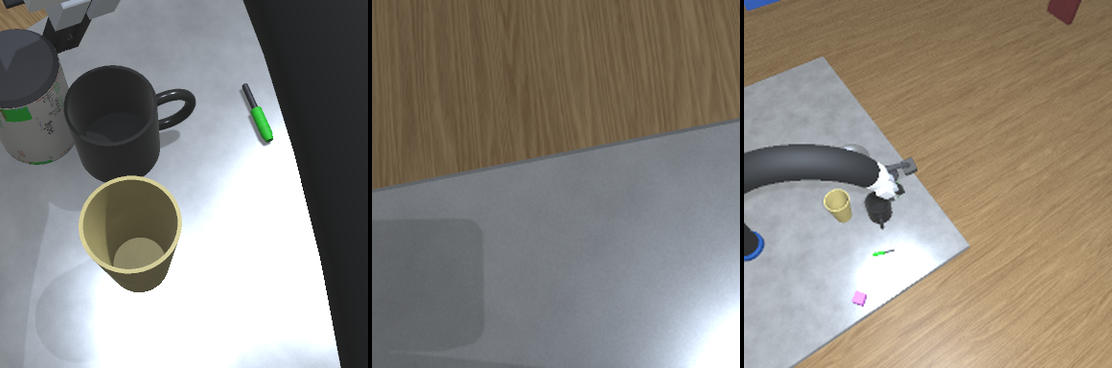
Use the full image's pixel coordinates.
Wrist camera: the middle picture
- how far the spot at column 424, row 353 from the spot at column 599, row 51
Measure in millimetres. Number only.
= 858
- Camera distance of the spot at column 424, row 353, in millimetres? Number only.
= 215
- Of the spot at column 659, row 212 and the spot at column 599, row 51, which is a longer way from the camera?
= spot at column 599, row 51
